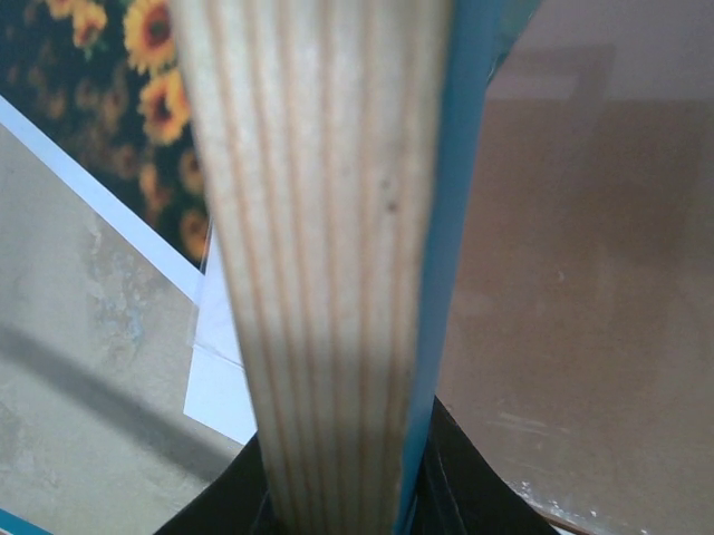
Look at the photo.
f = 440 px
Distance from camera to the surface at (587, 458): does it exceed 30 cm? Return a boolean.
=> False
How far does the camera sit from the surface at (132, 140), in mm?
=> 262
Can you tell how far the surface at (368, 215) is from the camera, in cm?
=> 4.7
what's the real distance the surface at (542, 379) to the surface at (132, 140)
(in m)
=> 0.257
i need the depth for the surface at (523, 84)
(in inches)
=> 6.6
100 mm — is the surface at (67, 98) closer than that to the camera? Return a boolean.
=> False
